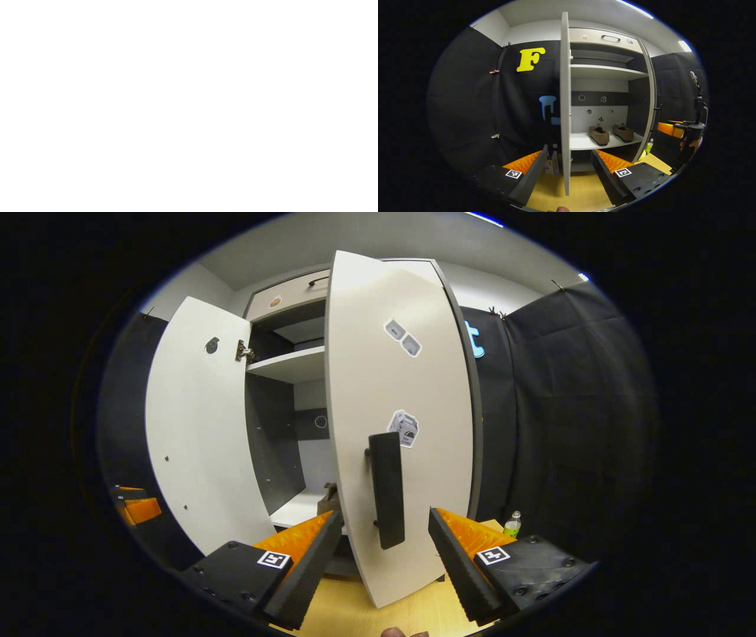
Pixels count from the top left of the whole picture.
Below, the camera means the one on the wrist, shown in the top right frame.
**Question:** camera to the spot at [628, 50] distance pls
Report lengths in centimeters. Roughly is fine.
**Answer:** Depth: 40 cm.

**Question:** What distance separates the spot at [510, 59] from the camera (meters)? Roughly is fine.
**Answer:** Roughly 0.80 m.

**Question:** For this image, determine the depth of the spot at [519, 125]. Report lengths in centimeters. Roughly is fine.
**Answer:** 85 cm or so.

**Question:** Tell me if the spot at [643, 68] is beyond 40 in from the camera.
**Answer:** No

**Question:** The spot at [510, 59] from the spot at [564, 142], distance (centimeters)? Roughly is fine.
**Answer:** About 110 cm.

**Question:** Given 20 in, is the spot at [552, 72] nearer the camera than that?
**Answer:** No

